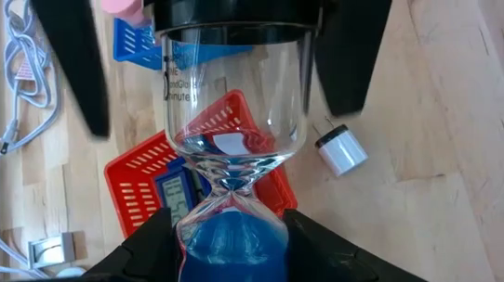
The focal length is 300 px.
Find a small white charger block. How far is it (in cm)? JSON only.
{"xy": [51, 250], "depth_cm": 35.8}
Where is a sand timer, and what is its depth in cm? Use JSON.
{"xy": [237, 79], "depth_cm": 7.8}
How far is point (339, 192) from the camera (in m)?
0.262
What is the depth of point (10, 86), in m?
0.423
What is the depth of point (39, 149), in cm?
40.5
